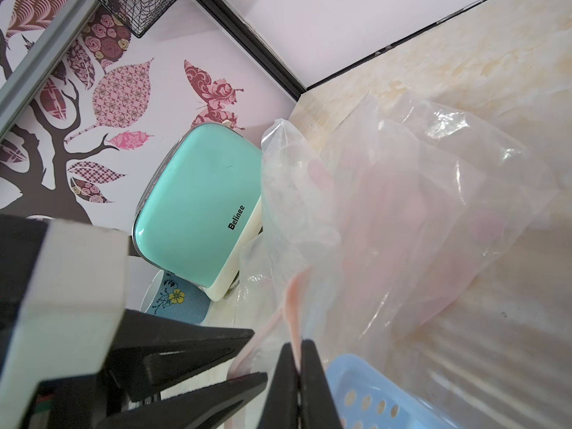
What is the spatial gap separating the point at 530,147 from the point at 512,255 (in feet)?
0.288

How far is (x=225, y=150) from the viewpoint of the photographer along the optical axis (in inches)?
17.38

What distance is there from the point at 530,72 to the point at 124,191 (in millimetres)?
676

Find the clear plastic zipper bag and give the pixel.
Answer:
(398,212)

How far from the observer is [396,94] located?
1.198 feet

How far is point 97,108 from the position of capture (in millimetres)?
537

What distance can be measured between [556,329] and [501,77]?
0.221 meters

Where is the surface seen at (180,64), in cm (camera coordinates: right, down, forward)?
(-23.7, -31.6, 59.4)

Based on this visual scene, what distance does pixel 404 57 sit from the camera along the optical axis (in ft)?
1.286

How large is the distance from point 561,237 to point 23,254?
0.845ft

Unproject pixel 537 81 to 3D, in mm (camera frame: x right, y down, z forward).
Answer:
(221, -109, 213)

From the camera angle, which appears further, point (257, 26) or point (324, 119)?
point (257, 26)

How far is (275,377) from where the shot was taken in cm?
7.6

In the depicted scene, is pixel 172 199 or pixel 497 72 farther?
pixel 172 199

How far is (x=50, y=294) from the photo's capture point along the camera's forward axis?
6.3cm

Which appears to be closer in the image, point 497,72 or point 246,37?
point 497,72

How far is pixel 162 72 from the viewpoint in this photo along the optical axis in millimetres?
580

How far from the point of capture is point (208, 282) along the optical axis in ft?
1.503
